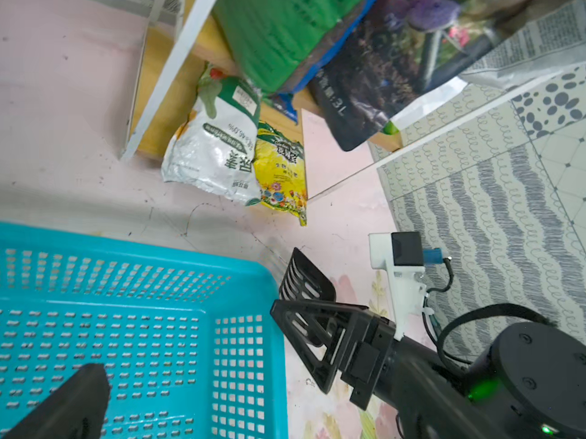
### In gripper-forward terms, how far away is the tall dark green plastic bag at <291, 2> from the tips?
16.8 cm.

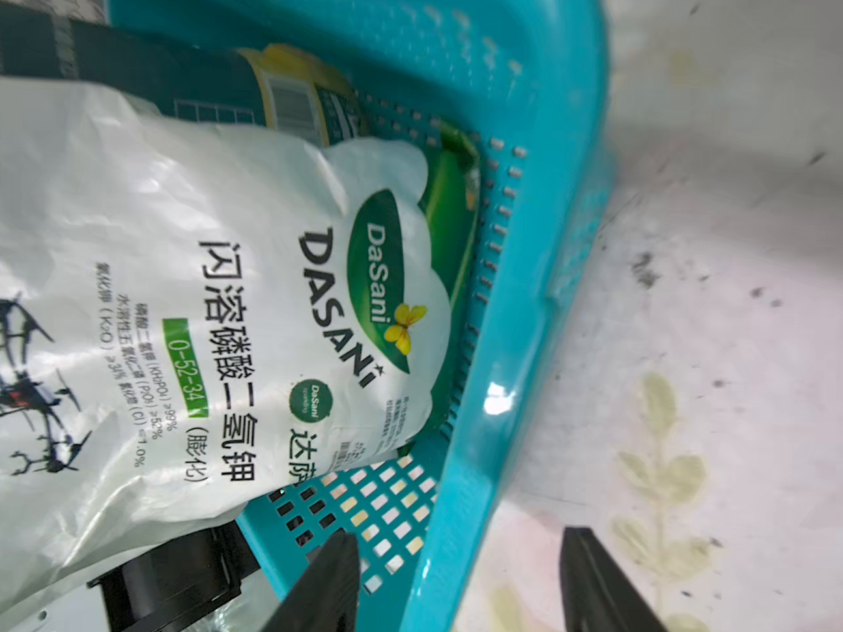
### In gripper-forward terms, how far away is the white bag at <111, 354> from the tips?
7.1 cm.

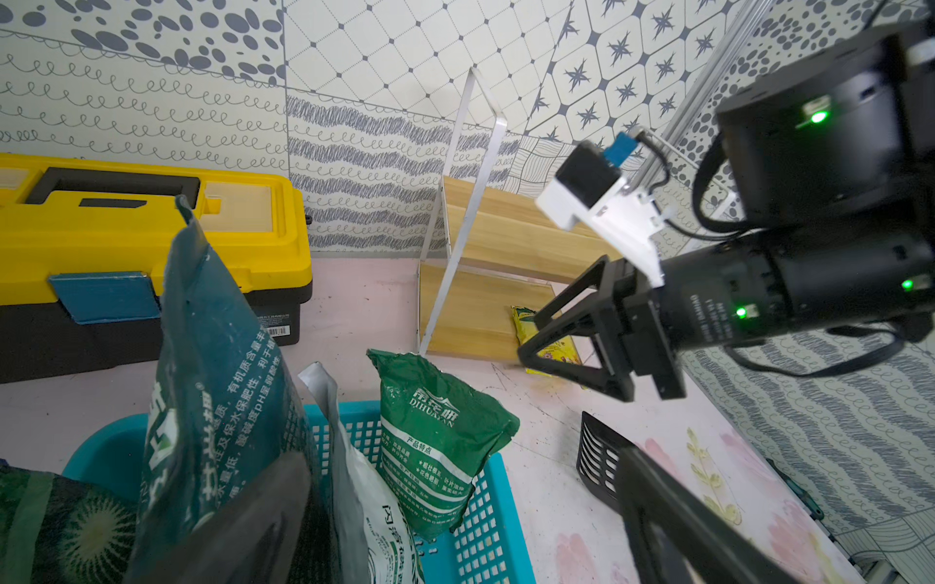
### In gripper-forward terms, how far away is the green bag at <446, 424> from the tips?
13.6 cm.

